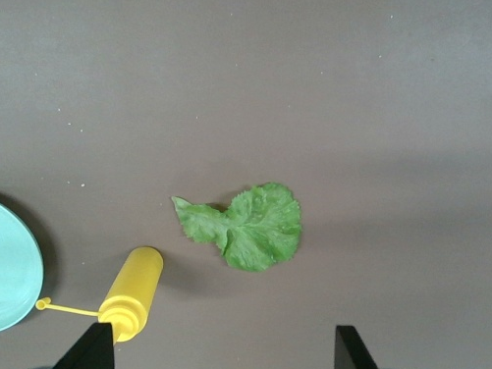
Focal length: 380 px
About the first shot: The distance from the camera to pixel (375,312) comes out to 0.529 meters.
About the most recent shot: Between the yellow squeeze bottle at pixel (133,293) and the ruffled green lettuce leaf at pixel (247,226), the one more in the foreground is the yellow squeeze bottle.
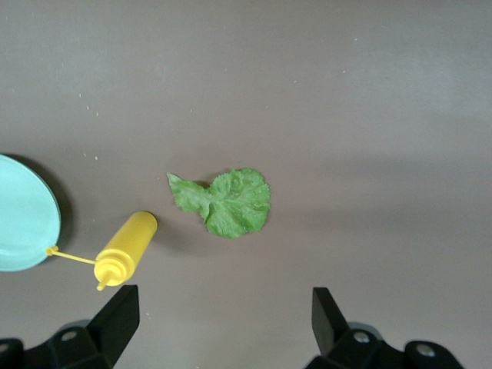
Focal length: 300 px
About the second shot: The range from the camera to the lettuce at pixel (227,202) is 0.473 meters.
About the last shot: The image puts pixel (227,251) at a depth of 0.510 meters.
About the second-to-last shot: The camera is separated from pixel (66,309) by 0.433 meters.
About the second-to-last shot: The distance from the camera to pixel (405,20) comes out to 0.447 meters.
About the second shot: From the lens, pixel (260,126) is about 0.453 meters away.
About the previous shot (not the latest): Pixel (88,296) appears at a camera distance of 0.518 meters.
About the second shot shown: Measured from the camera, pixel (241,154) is 0.464 meters away.
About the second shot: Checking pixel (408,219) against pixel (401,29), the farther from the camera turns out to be pixel (408,219).
